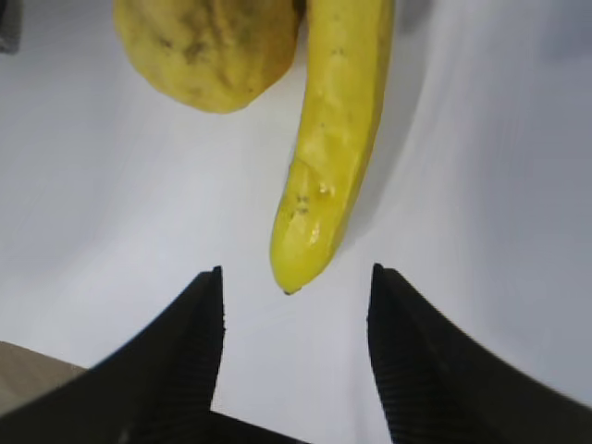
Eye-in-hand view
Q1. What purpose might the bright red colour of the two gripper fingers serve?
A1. The fingers are black, not red.

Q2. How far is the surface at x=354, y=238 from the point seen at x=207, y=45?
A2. roughly 128 mm

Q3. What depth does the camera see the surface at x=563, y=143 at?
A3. roughly 206 mm

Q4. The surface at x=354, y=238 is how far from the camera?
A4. roughly 241 mm

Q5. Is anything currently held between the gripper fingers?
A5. No, the gripper is empty.

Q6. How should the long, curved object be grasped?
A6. Align the jaws on either side of its narrow width and close them gently near its middle.

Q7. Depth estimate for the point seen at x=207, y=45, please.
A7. roughly 156 mm

